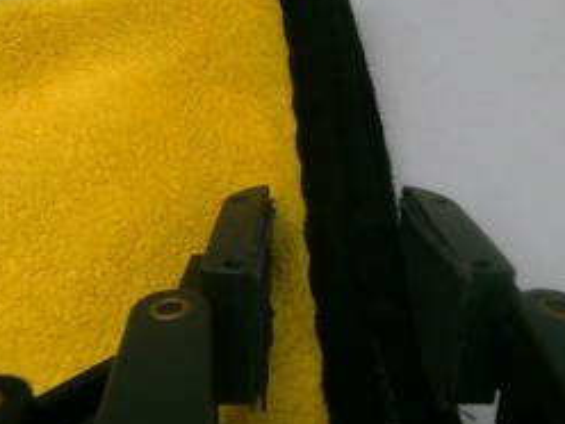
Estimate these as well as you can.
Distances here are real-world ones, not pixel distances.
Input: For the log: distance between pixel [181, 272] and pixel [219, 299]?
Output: about 0.046 m
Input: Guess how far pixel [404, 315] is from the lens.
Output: about 0.089 m
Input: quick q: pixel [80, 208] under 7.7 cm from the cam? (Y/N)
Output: N
